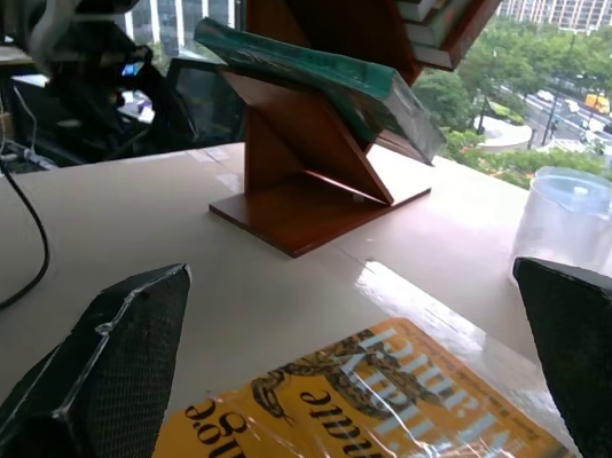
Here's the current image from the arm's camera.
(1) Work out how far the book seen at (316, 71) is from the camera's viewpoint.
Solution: 35.9 centimetres.
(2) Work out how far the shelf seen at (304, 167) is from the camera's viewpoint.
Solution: 62.0 centimetres.
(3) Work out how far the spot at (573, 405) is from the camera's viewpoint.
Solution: 7.9 centimetres.
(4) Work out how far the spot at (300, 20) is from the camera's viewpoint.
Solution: 44.8 centimetres.
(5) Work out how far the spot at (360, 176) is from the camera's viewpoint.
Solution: 52.9 centimetres.
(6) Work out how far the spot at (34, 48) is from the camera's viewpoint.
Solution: 31.6 centimetres.
